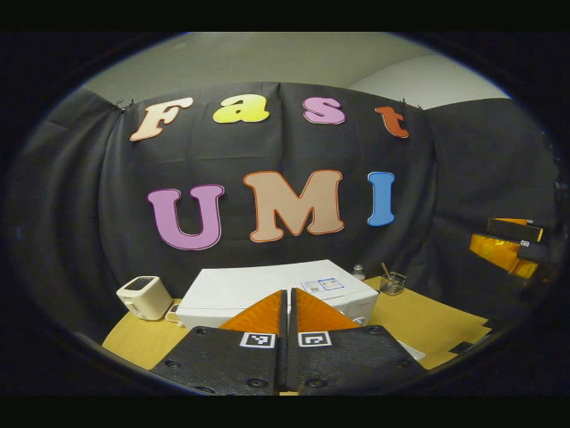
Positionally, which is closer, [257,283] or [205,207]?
[257,283]

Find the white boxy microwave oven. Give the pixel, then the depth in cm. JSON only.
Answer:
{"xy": [257, 288], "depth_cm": 42.0}

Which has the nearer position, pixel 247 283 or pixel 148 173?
pixel 247 283

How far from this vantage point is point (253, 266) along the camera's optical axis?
67.1 centimetres

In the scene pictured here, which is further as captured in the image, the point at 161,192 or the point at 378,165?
the point at 378,165

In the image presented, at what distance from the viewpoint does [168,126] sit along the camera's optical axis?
0.58 m

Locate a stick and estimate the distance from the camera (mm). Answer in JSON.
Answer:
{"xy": [385, 270], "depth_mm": 658}

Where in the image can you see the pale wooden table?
(429, 324)

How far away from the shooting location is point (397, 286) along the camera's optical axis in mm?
641

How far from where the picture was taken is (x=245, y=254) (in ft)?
2.17

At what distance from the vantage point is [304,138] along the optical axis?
2.171ft

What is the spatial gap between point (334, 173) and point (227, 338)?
0.70m

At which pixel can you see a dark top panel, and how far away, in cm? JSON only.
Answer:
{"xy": [139, 284], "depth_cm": 50.6}

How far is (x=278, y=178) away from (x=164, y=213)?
0.45 metres

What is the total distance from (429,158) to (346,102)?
56.0 cm

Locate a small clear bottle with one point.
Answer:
(358, 272)

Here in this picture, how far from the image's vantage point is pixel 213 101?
23.49 inches

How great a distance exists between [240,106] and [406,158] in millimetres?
787

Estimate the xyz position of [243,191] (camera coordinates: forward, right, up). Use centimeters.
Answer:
(64.3, -14.6, 8.8)

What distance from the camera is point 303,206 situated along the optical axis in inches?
26.70

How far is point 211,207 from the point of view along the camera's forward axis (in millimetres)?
629

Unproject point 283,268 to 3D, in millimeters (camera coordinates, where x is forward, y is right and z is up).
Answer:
(564, -5, -193)
